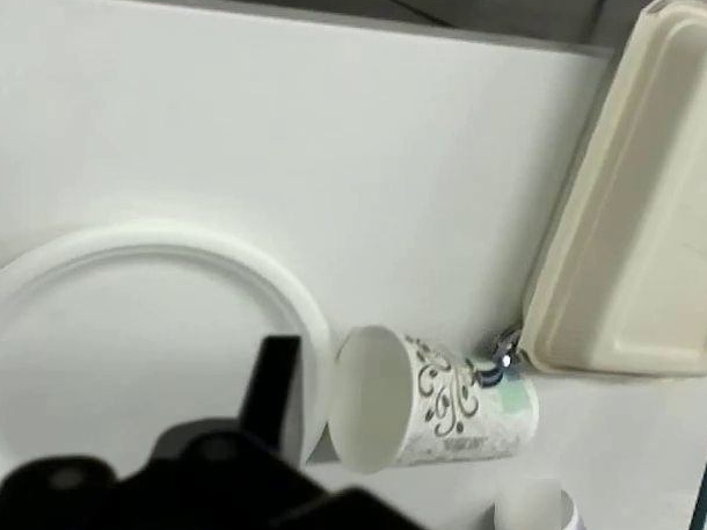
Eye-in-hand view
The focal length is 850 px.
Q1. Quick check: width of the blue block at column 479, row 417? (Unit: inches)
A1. Not in this picture

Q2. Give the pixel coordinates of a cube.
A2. Cube not visible

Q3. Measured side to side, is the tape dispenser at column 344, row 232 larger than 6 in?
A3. Not in view

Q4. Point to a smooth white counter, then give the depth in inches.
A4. column 107, row 131, 16.6 in

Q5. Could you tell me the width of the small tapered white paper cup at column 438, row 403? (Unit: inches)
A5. 2.7

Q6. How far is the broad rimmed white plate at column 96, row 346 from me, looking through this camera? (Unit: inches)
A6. 18.6

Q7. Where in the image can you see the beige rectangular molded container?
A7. column 686, row 195

